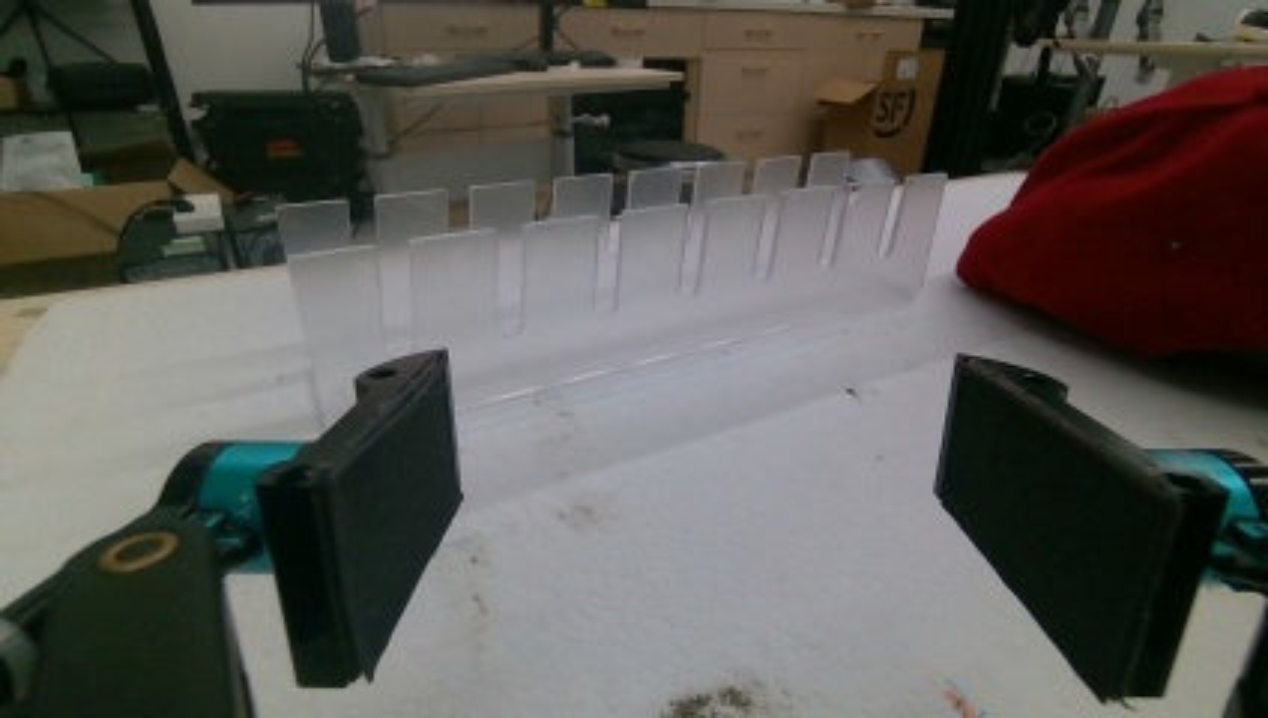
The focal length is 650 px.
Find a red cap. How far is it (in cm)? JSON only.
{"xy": [1152, 222], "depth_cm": 28.0}
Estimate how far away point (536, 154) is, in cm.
203.1
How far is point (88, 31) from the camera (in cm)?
239.4
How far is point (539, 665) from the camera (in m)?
0.153
